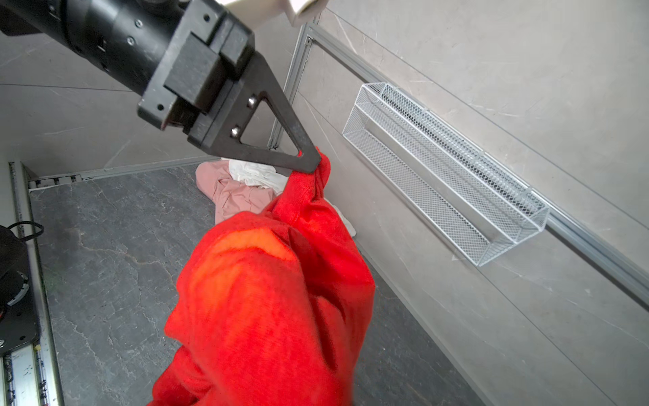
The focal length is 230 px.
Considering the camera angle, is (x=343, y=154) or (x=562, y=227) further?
(x=343, y=154)

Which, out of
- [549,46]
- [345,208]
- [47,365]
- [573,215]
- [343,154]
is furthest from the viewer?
[345,208]

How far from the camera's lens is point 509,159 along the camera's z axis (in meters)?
0.475

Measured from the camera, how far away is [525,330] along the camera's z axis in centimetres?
52.7

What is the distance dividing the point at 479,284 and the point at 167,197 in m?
0.846

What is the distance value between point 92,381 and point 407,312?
71.6 centimetres

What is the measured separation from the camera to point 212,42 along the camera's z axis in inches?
4.49

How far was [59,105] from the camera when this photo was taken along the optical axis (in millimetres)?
514

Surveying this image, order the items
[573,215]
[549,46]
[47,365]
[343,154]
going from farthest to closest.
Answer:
[343,154], [573,215], [549,46], [47,365]

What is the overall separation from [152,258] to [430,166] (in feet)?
2.106

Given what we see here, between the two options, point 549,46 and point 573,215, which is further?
point 573,215

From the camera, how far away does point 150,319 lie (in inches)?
17.42

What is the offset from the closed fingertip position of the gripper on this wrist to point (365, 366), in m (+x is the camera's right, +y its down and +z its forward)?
(0.131, 0.311, 0.442)

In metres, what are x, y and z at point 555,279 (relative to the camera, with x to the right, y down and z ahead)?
(0.505, 0.146, 0.466)

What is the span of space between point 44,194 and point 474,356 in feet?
3.724

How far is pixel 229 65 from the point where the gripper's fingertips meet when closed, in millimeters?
131

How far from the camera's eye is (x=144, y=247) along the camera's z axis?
0.521 meters

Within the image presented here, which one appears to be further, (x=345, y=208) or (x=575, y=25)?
(x=345, y=208)

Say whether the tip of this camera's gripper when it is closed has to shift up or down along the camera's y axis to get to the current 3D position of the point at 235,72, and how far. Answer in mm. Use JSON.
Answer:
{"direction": "up", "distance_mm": 120}

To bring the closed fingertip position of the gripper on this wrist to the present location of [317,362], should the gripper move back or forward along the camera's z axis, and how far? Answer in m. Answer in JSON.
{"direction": "back", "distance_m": 0.024}

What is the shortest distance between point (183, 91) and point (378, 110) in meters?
0.553

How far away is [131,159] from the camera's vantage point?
693 millimetres

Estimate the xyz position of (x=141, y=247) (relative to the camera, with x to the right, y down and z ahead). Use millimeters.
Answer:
(-386, 94, 519)

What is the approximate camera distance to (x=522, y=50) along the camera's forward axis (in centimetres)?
42.2

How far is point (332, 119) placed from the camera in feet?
2.547

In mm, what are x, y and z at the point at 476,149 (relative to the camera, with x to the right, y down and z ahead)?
(358, -109, 489)

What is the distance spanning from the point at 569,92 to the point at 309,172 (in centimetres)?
52.5
